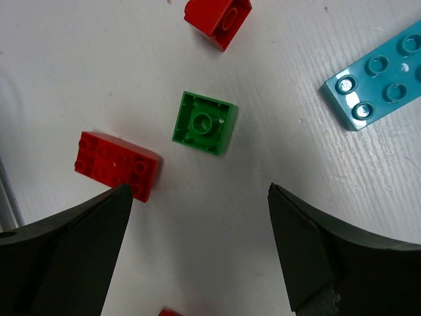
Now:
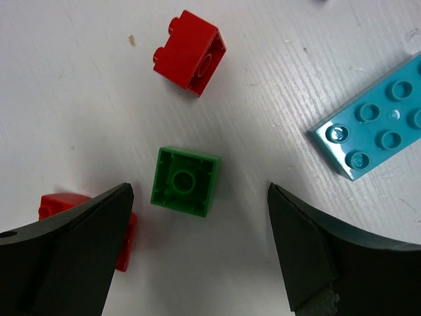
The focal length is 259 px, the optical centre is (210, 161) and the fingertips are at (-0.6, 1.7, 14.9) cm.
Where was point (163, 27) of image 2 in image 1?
out of view
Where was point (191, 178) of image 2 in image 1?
[209, 120]
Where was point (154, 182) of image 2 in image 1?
[177, 121]
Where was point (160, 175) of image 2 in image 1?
[182, 115]
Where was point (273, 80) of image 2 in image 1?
[293, 38]
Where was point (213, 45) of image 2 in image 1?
[239, 1]
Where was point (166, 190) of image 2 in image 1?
[187, 131]
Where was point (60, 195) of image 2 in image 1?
[97, 133]
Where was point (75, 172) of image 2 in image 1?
[111, 116]
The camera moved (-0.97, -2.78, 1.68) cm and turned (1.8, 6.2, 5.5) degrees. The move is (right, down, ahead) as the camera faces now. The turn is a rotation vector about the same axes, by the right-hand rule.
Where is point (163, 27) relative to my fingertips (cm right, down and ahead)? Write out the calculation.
In image 1: out of view, so can't triangulate
Depth ~ 15.2 cm
Right of the camera = (x - centre x) * depth / focal length = (163 - 210) * 15.2 / 259 = -2.8 cm
Down from the camera = (y - centre y) * depth / focal length = (27 - 161) * 15.2 / 259 = -7.9 cm
Offset = (right, down, depth) - fingertips = (-2.8, -7.9, 15.2) - (-0.6, 1.7, 14.9) = (-2.2, -9.6, 0.3) cm
Between the fingers? no
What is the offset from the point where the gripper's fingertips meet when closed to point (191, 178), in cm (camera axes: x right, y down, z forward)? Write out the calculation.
In image 1: (209, 120)
Lens distortion: small
Without the rotation = (209, 120) rotated by (-1.8, -6.2, -5.5) degrees = (177, 130)
Disparity in y = 130 - 178 = -48 px
Pixels from centre = 130 - 161 = -31 px
Depth = (focal length * move down - pixels from centre * move ahead) / disparity = (259 * (-2.78) - (-31) * 1.68) / (-48) = (-720.02 - (-52.08)) / (-48) = -667.94 / (-48) = 13.9 cm
Right of the camera = (x - centre x) * depth / focal length = (191 - 210) * 13.9 / 259 = -1.0 cm
Down from the camera = (y - centre y) * depth / focal length = (178 - 161) * 13.9 / 259 = 0.9 cm
Offset = (right, down, depth) - fingertips = (-1.0, 0.9, 13.9) - (-0.6, 1.7, 14.9) = (-0.4, -0.8, -1.0) cm
Between the fingers? maybe
